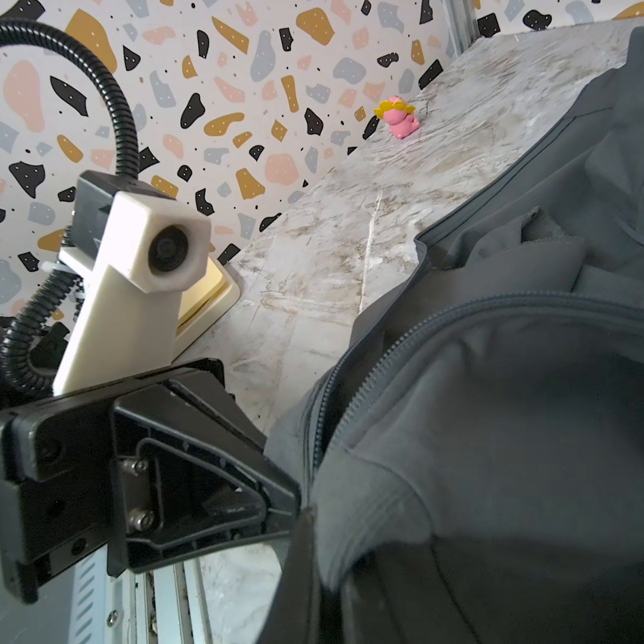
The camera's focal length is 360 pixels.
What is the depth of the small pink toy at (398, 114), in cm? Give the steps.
True size ≈ 5.7 cm
Opposite edges: (386, 100), (413, 131)
Apparent size = √((413 − 386)² + (131 − 100)²) = 41 px
Depth = focal length × true size ÷ apparent size = 360 × 5.7 ÷ 41 = 50.0 cm
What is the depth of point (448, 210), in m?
0.390
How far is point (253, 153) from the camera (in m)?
0.609
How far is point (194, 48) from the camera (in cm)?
51.9
